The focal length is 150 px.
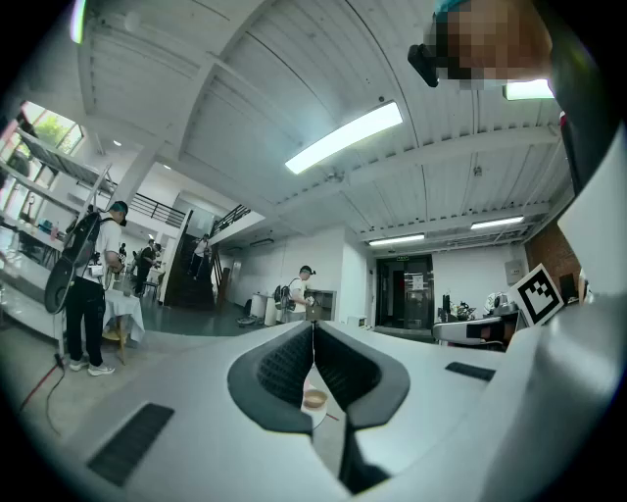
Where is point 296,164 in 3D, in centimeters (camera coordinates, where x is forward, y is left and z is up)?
(154.9, 20.4, 98.5)

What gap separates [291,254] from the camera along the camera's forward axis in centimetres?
465.4

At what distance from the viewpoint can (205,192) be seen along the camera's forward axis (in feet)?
18.798

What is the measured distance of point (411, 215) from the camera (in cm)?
306.8

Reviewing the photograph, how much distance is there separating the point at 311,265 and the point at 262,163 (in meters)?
2.717

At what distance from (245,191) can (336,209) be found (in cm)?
197.1

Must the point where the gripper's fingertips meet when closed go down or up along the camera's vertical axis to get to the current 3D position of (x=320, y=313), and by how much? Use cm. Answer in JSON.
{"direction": "down", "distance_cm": 137.6}

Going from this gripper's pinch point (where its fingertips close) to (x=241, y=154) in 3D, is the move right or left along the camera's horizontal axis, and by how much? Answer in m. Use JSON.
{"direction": "left", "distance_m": 1.146}

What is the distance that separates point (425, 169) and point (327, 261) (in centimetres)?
280.4

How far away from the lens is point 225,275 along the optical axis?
4.284 meters

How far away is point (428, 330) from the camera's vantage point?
12.882 ft

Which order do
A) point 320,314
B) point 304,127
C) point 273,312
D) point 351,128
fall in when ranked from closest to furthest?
point 351,128, point 304,127, point 320,314, point 273,312

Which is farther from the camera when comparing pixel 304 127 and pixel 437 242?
pixel 437 242

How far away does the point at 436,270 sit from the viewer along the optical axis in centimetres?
437.8

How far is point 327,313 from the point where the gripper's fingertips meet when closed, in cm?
330.2

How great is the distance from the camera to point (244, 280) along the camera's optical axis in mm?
6097

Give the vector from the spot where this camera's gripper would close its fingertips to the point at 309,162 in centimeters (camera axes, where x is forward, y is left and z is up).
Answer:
(139.9, 6.5, 103.5)

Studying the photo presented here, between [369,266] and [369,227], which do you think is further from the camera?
[369,266]

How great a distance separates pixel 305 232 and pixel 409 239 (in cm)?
268.5

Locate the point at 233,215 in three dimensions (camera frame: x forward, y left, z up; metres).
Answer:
(5.966, 3.529, 1.551)

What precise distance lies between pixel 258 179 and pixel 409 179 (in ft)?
8.807

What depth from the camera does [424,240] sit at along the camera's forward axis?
4.046 meters

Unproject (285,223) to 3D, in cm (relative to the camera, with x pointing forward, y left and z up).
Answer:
(356.9, 70.2, 67.5)

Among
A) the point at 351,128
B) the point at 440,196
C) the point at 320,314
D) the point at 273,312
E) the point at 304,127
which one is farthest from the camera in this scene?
the point at 273,312

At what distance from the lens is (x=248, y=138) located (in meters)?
1.692

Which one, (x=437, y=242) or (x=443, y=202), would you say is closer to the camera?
(x=443, y=202)

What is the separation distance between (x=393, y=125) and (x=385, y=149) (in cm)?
83.5
